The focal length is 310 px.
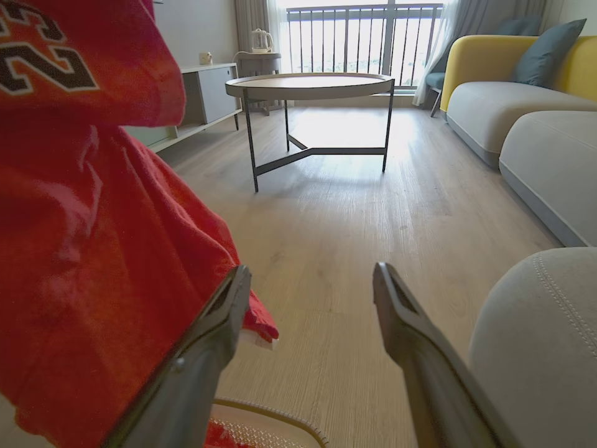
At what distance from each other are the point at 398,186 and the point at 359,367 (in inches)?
39.08

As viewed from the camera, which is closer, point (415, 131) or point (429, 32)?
point (415, 131)

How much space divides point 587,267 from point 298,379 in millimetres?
525

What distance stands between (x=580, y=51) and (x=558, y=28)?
30.7 cm

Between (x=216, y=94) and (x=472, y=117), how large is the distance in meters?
1.655

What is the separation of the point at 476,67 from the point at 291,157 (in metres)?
1.707

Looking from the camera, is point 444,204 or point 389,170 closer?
point 444,204

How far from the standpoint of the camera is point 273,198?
1415 mm

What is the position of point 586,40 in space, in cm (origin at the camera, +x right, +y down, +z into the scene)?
(159.8, -101.7, 156.8)

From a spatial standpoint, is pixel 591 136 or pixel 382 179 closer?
pixel 591 136

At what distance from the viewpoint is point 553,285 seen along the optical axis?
0.356 meters

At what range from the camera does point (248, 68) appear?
2.977m

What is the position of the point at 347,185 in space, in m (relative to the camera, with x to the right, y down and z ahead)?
(0.239, -0.185, 1.479)

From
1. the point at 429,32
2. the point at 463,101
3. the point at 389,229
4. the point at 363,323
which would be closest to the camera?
the point at 363,323

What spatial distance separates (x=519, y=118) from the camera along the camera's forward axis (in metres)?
1.256

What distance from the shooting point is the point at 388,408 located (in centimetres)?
57.2

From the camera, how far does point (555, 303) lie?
338mm

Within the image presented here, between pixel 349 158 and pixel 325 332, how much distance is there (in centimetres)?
128.6

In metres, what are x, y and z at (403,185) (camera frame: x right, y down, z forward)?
(0.499, -0.182, 1.441)

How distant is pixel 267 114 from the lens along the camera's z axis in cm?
309.1

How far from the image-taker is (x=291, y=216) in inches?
49.36

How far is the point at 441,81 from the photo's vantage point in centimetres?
271.5

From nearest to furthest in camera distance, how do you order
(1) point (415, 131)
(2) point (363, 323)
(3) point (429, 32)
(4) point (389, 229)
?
1. (2) point (363, 323)
2. (4) point (389, 229)
3. (1) point (415, 131)
4. (3) point (429, 32)
